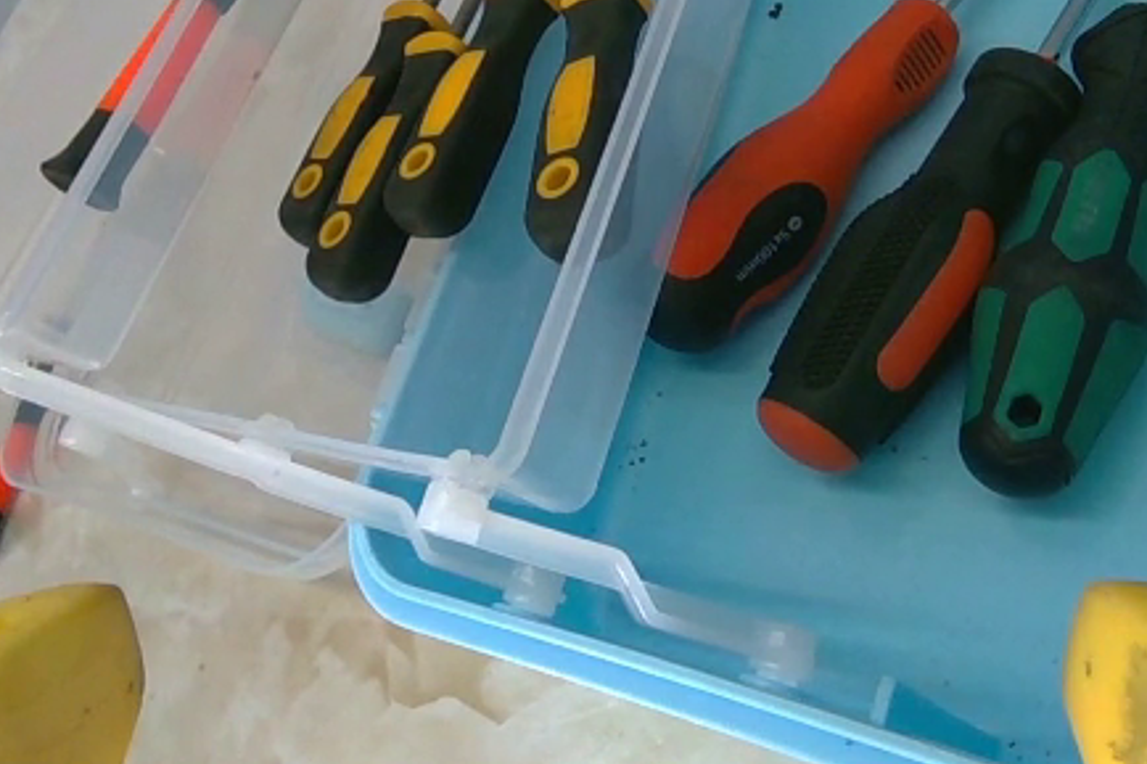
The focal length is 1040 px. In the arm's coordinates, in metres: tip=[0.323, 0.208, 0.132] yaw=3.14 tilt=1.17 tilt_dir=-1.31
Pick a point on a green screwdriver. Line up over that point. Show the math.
Green screwdriver: pixel (1063, 310)
Spot straight below the gripper: (820, 737)
Gap right in the image ≈ 0.039 m
Gap up in the image ≈ 0.071 m
Image right, in the arm's axes = (cos(yaw), sin(yaw)) = (cos(3.14), sin(3.14)) = (-1.000, 0.002)
Image up, in the arm's axes = (-sin(yaw), cos(yaw)) = (-0.002, -1.000)
Move = gap right * image right + gap up * image up = 0.039 * (-1.000, 0.002) + 0.071 * (-0.002, -1.000) = (-0.039, -0.071) m
Goal = tip + move = (0.323, 0.208) + (-0.039, -0.071) = (0.284, 0.137) m
Distance to move = sqrt((-0.039)^2 + (-0.071)^2) = 0.081 m
Lined up before moving (within 0.02 m)? 0.081 >= 0.02, so no
